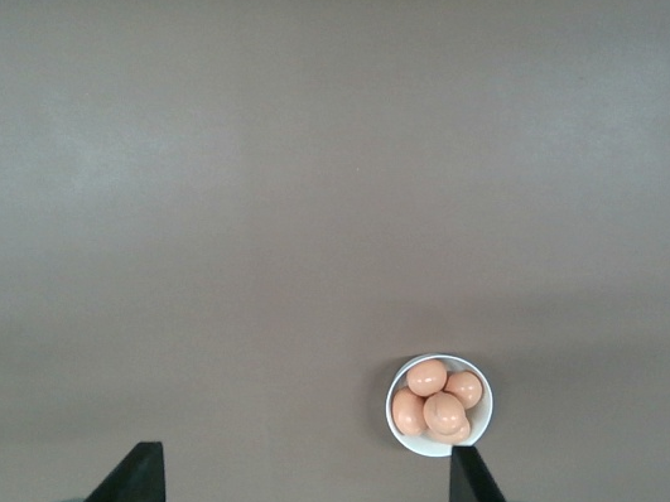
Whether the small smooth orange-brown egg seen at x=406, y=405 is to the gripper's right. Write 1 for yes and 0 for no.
1

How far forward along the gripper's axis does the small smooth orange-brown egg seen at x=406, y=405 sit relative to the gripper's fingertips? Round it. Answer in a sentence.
Moving straight along its axis, the tool tip reaches the level of the small smooth orange-brown egg seen at x=406, y=405 after 36 cm.

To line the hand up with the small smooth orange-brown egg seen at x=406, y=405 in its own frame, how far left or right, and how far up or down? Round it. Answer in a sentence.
The in-plane displacement from the gripper axis to the small smooth orange-brown egg seen at x=406, y=405 amounts to 8 cm right and 12 cm down.

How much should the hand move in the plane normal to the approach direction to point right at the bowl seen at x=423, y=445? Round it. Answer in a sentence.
The in-plane displacement from the gripper axis to the bowl seen at x=423, y=445 amounts to 10 cm right and 17 cm down.

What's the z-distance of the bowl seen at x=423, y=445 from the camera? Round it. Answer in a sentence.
Relative to the camera, the bowl seen at x=423, y=445 sits at a depth of 54 cm.

